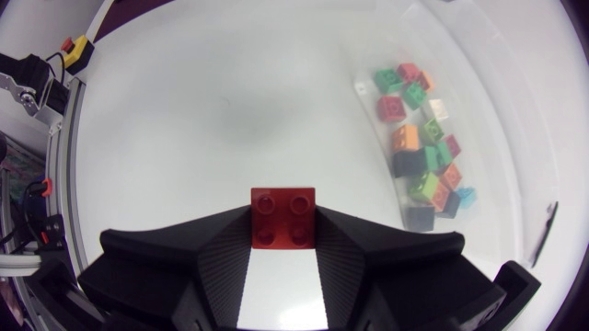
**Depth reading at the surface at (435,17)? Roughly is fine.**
The estimated depth of the surface at (435,17) from the camera is 15 inches.

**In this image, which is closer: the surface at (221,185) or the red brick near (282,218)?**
In the comparison between the surface at (221,185) and the red brick near (282,218), the closer to the camera is the red brick near (282,218).

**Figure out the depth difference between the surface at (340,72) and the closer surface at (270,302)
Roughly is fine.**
Along the optical axis, the surface at (340,72) is offset behind the surface at (270,302) by 3 inches.

